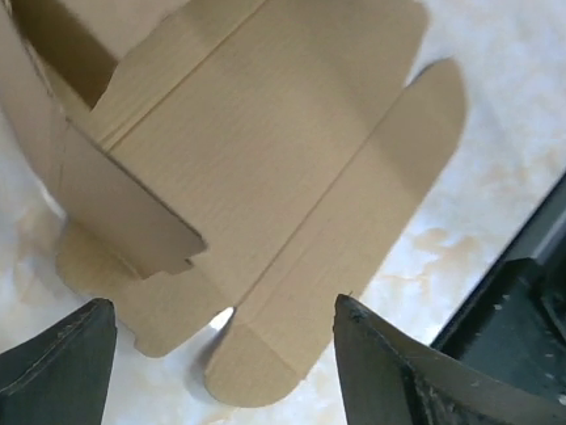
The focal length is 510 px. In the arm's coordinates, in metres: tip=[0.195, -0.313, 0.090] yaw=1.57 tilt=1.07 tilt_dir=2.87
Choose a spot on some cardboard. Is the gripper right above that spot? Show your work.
Cardboard: pixel (262, 116)
Spot straight below the gripper: (144, 313)
Gap right in the picture ~ 0.059 m
Gap up in the picture ~ 0.098 m
Picture right, in the arm's axes = (cos(yaw), sin(yaw)) = (cos(1.57), sin(1.57)) = (0.001, 1.000)
Picture up, in the arm's axes = (-sin(yaw), cos(yaw)) = (-1.000, 0.001)
Move = gap right * picture right + gap up * picture up = 0.059 * (0.001, 1.000) + 0.098 * (-1.000, 0.001) = (-0.098, 0.059) m
Goal = tip + move = (0.195, -0.313) + (-0.098, 0.059) = (0.097, -0.254) m
Distance to move = sqrt((-0.098)**2 + 0.059**2) = 0.114 m
Lined up (within 0.02 m)? 0.114 >= 0.02, so no
